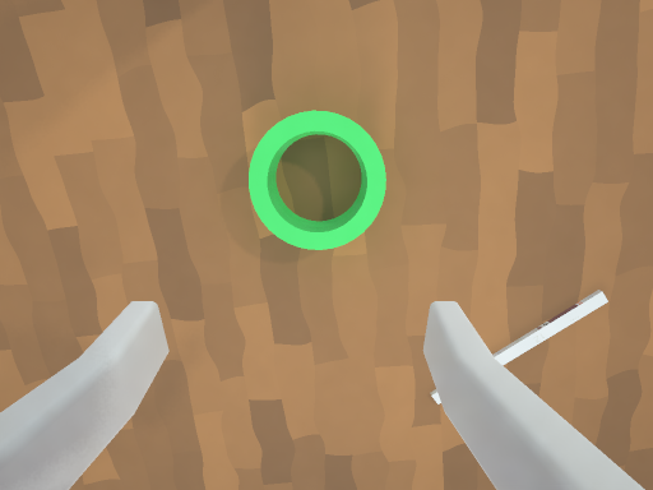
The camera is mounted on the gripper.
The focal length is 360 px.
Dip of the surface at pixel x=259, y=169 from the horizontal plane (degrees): 0
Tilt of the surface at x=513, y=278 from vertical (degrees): 90
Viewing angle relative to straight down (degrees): 14
